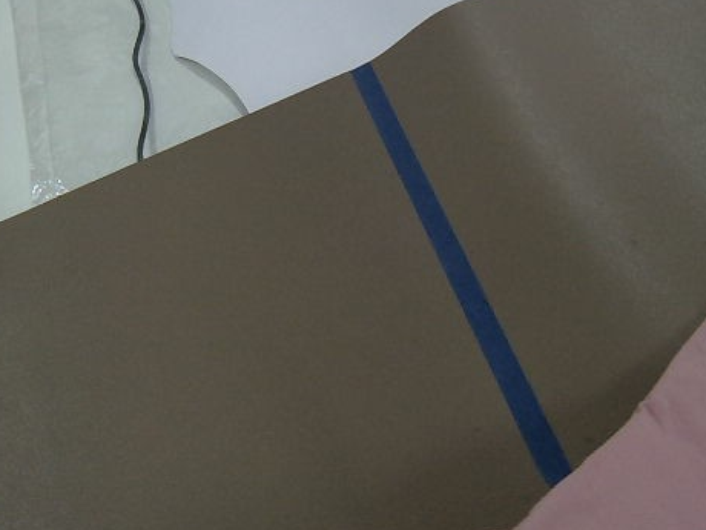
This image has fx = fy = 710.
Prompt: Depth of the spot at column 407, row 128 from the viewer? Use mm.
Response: 310 millimeters

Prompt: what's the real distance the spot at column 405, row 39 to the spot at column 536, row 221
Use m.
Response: 0.112 meters

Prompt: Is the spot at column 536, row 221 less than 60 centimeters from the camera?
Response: Yep

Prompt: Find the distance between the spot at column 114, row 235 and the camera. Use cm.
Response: 32.3 centimeters

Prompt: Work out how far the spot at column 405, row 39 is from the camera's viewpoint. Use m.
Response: 0.328 meters

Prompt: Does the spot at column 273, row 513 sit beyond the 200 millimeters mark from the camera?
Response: Yep

